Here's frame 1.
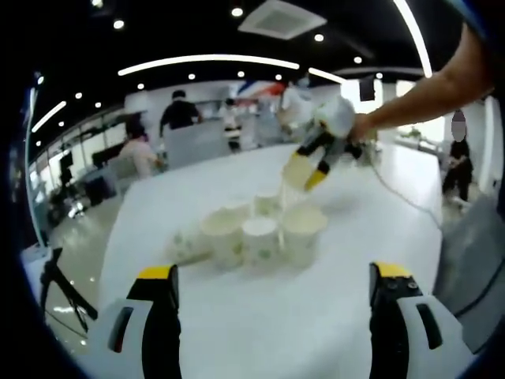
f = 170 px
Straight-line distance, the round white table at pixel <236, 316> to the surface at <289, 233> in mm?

About 145 mm

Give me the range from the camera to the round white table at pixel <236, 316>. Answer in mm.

About 186 mm

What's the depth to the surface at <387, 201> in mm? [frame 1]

About 429 mm

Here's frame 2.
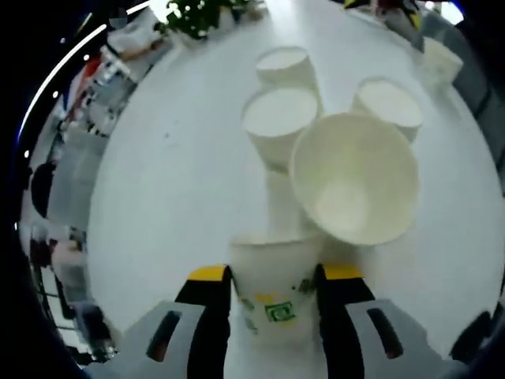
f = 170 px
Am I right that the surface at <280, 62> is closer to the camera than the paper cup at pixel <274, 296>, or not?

No

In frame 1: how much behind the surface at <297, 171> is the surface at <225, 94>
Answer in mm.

About 3968 mm

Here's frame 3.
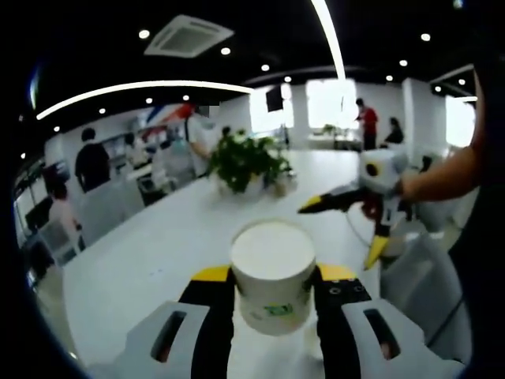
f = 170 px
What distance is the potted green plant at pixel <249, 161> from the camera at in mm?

About 702 mm

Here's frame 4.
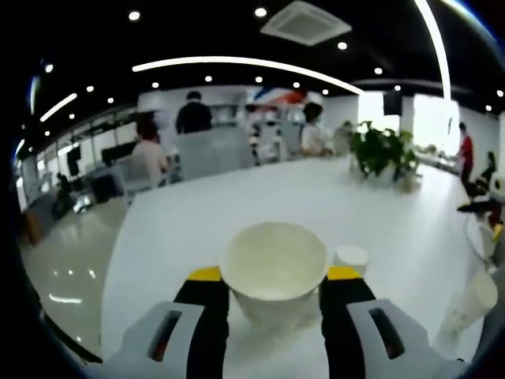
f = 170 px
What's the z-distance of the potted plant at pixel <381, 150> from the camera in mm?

About 583 mm

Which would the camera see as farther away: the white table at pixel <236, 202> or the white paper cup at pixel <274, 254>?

The white table

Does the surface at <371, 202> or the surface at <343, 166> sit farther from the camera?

The surface at <343, 166>

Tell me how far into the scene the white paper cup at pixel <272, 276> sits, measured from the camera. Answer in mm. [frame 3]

About 76 mm

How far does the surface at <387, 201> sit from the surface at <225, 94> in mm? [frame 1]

About 5214 mm

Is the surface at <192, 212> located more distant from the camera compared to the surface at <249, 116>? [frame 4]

No

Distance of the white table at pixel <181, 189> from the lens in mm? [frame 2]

About 223 mm

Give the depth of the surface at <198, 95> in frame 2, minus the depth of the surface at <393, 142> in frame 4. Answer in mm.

-257 mm

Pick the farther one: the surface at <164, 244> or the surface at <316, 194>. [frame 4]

The surface at <316, 194>

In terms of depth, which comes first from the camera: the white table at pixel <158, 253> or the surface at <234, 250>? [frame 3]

The surface at <234, 250>

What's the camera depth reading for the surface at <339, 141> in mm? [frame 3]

About 2789 mm

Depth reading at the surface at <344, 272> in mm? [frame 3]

About 84 mm

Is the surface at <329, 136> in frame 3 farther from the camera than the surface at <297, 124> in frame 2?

Yes

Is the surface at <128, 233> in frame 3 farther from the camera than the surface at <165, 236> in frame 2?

Yes

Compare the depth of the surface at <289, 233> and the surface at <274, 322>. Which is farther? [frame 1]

The surface at <289, 233>

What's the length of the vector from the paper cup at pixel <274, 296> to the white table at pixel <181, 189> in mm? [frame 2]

About 200 mm

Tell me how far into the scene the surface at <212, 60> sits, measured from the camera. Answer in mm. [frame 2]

About 345 mm

